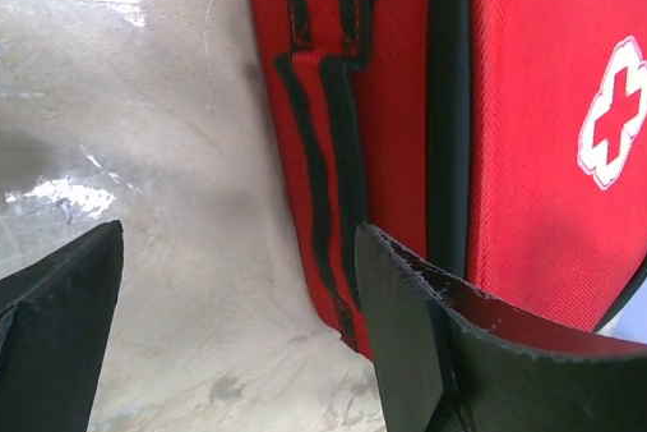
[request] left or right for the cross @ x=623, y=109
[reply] Right, no doubt.
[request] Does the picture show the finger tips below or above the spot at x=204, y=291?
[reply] The finger tips appear above the spot at x=204, y=291 in the picture.
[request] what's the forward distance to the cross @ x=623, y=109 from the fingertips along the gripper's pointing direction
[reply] The cross @ x=623, y=109 is 6.2 cm ahead.
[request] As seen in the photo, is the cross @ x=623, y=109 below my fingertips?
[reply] No.
